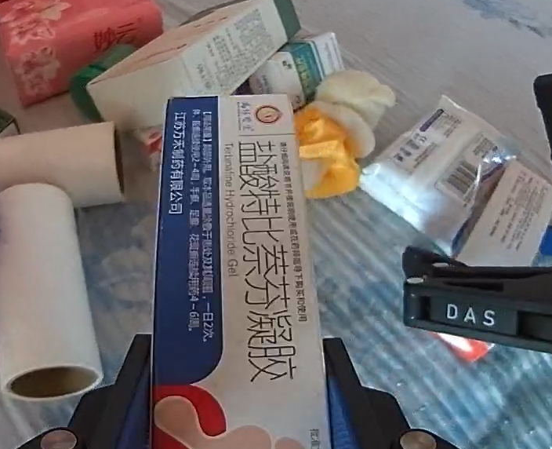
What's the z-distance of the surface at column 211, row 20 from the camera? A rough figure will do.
11 inches
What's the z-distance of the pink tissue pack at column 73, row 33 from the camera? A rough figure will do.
11 inches
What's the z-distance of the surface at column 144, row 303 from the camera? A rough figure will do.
9 inches
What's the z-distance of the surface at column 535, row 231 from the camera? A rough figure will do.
10 inches
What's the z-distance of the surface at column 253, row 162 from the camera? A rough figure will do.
5 inches
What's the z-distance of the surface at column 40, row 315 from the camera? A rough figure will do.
7 inches
